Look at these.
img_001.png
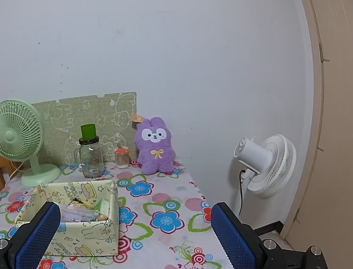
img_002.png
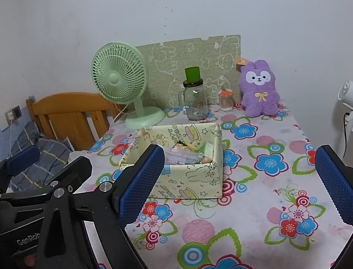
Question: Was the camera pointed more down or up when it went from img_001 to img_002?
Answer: down

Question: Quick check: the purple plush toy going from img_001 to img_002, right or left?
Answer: right

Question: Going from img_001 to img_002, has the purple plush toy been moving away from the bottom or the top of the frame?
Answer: the bottom

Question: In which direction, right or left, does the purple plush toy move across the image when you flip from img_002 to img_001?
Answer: left

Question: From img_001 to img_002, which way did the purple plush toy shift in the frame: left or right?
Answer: right

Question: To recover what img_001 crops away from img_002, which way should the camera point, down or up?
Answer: down

